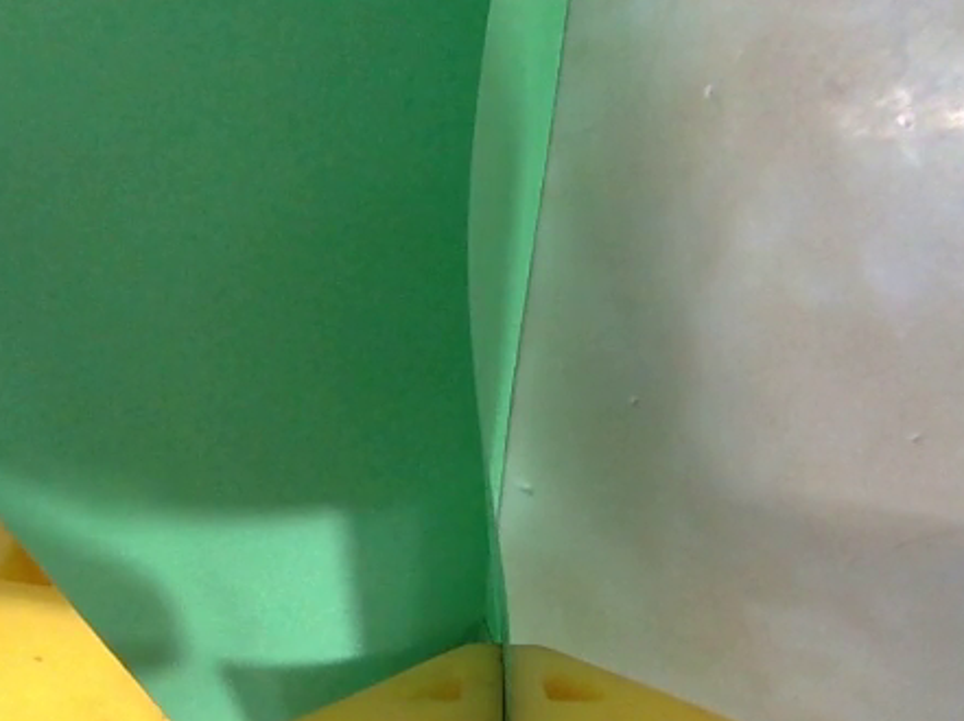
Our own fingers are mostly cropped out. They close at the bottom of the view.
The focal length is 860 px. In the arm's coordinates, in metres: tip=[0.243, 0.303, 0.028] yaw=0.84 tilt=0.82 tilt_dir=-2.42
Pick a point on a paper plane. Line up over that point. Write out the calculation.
Paper plane: pixel (191, 226)
Where the gripper would land: (607, 617)
Error right in the image ≈ -0.040 m
Error up in the image ≈ 0.046 m
Image right, in the arm's axes = (cos(yaw), sin(yaw)) = (cos(0.84), sin(0.84)) = (0.667, 0.745)
Image up, in the arm's axes = (-sin(yaw), cos(yaw)) = (-0.745, 0.667)
Move = error right * image right + error up * image up = -0.040 * (0.667, 0.745) + 0.046 * (-0.745, 0.667) = (-0.061, 0.001) m
New position = tip + move = (0.243, 0.303) + (-0.061, 0.001) = (0.182, 0.304) m
Distance to move = sqrt((-0.061)^2 + 0.001^2) = 0.061 m
Lined up to begin with (within 0.02 m)? 0.061 >= 0.02, so no
